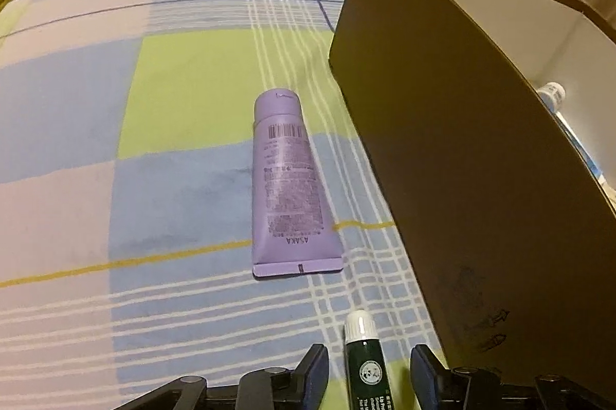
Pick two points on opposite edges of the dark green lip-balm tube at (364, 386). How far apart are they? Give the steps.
True span ≈ 1.8 cm
Edges: (348, 389), (389, 382)
Span in pixels = √((389 − 348)² + (389 − 382)²) = 42 px
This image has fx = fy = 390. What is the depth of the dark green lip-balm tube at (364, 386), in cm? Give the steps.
Distance = focal length × true span / span in pixels = 390 × 1.8 / 42 = 16.7 cm
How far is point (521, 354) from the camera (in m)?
0.14
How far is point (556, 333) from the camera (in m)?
0.12
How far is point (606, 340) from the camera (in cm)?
9.7
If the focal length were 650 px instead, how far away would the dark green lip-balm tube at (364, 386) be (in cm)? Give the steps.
Distance = focal length × true span / span in pixels = 650 × 1.8 / 42 = 27.9 cm
